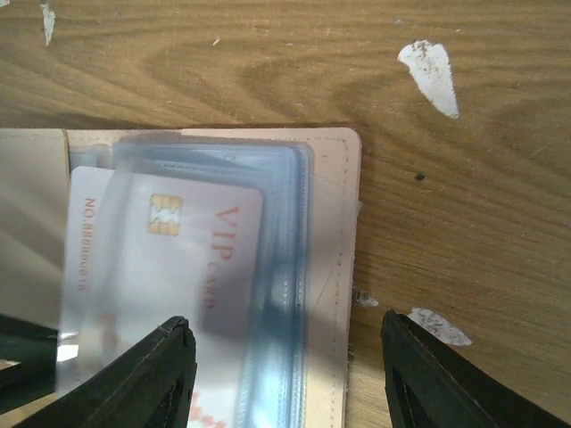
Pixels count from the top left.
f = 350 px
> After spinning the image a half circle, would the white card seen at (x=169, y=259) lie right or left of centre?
right
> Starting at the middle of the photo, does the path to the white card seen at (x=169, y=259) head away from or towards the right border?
away from
